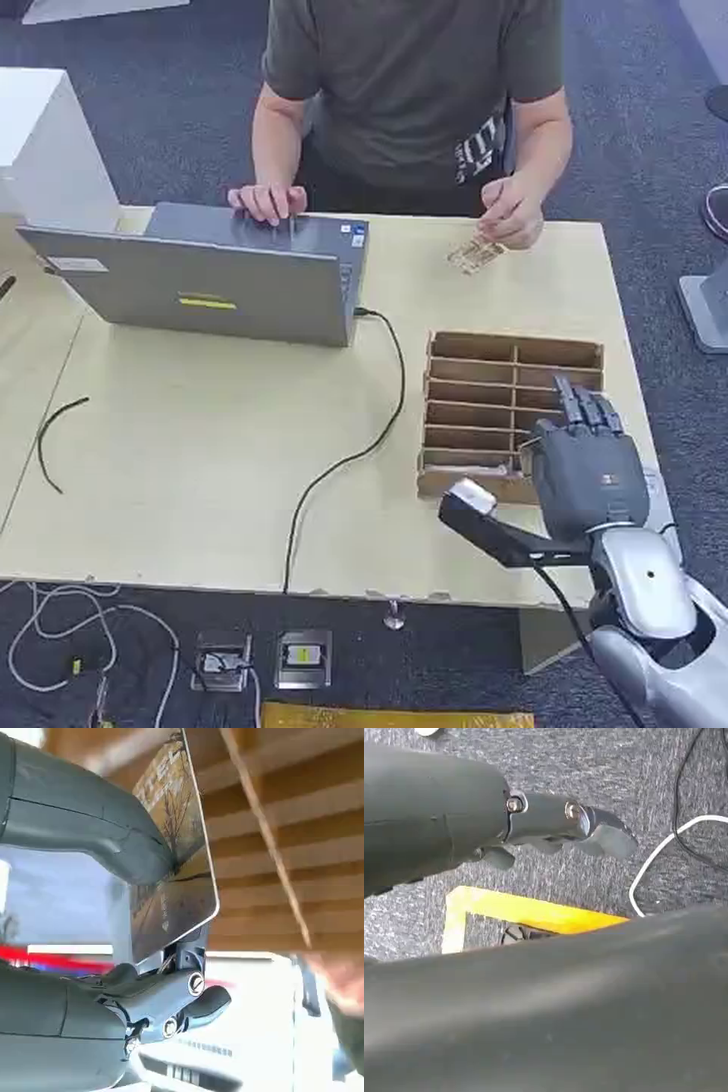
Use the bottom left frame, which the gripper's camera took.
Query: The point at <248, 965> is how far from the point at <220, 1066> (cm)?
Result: approx. 165 centimetres
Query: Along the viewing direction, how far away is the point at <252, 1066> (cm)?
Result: approx. 486 centimetres
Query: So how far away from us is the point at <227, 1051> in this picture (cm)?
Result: approx. 515 centimetres
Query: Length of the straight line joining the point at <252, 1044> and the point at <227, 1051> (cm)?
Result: approx. 43 centimetres
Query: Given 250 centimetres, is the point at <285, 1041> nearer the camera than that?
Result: no
